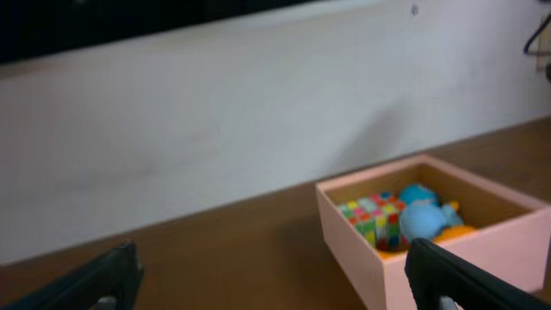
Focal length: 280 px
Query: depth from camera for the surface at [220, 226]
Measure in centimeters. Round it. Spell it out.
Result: fifty-six centimetres
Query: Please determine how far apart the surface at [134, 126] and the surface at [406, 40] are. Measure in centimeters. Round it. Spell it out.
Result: sixty-two centimetres
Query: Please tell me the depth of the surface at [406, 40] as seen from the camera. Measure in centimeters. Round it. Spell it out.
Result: sixty-two centimetres
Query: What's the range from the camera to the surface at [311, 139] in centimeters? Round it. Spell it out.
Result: sixty-four centimetres
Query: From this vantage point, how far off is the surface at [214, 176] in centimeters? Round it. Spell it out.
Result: sixty-two centimetres
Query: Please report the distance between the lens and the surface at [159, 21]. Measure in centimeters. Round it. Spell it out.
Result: fifty-five centimetres
